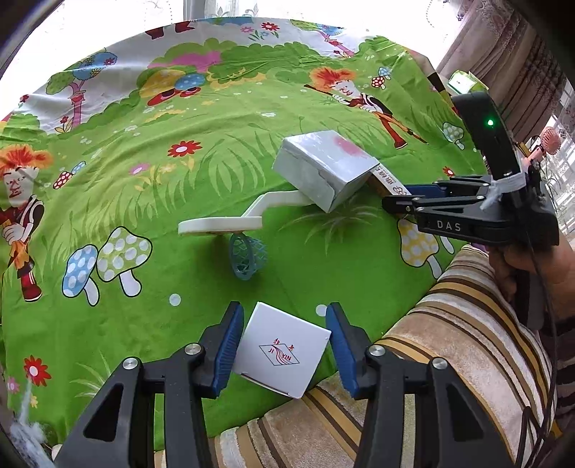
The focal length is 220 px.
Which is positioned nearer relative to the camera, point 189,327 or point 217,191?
point 189,327

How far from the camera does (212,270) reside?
0.17 meters

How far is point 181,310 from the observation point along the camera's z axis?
148 millimetres

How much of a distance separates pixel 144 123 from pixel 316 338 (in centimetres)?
35.0

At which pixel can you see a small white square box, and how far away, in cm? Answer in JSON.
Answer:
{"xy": [282, 349], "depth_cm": 10.3}

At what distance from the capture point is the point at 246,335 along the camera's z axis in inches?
4.13

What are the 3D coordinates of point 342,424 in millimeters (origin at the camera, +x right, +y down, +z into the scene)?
(33, 98, 92)

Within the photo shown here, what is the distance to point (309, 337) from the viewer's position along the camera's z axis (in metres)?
0.10

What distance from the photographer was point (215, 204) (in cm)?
19.2

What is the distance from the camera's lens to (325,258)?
0.600ft

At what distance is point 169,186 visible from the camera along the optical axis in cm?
19.4

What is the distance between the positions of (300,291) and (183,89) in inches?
15.11

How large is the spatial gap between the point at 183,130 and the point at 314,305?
258mm

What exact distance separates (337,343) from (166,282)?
0.13 m

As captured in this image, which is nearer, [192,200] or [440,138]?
[192,200]

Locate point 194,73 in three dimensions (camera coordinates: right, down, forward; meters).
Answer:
(-0.164, -0.323, 0.291)

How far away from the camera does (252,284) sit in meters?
0.17

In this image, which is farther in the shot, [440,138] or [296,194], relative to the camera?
[440,138]
